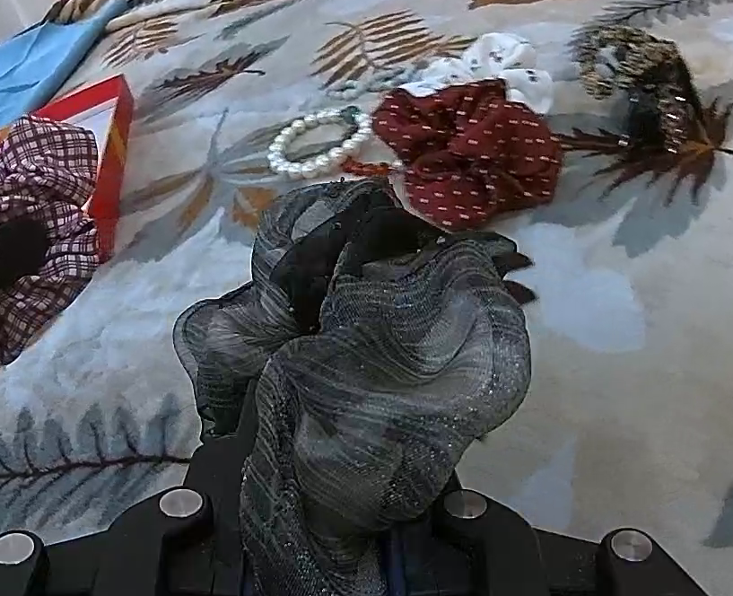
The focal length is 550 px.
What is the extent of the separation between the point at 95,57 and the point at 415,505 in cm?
72.8

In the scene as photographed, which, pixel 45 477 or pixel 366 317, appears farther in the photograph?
pixel 45 477

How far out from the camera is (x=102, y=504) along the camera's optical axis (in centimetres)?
18.8

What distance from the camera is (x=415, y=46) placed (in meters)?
0.39

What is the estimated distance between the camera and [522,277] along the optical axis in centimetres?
22.0

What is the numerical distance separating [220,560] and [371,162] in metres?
0.26

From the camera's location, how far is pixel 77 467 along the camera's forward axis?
0.20 metres

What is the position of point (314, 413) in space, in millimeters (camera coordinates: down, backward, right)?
(18, -83, -8)

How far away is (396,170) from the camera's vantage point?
29.2cm

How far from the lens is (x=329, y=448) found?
0.08 meters

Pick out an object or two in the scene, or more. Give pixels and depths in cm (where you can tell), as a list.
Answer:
- white bead bracelet (319, 141)
- shiny grey scrunchie (360, 381): 8.6 cm

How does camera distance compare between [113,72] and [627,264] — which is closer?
[627,264]

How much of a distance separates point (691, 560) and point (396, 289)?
4.96 inches

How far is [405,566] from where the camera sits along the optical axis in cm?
7.2

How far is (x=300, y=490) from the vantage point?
7.8 cm

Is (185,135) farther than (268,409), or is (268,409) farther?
(185,135)

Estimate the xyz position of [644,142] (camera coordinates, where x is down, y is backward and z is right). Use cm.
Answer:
(-7.4, -24.1, 14.0)

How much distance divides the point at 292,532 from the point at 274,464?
1.1 cm
